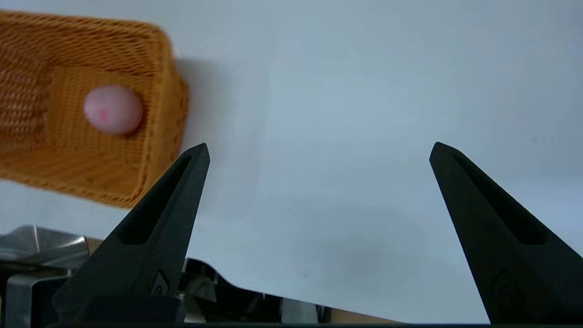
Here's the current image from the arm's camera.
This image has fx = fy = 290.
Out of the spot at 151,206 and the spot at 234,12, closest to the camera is the spot at 151,206.
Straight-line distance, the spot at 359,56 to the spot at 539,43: 0.180 meters.
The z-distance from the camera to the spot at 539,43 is 0.299 meters.
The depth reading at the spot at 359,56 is 0.342 meters.
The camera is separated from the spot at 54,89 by 0.425 meters.
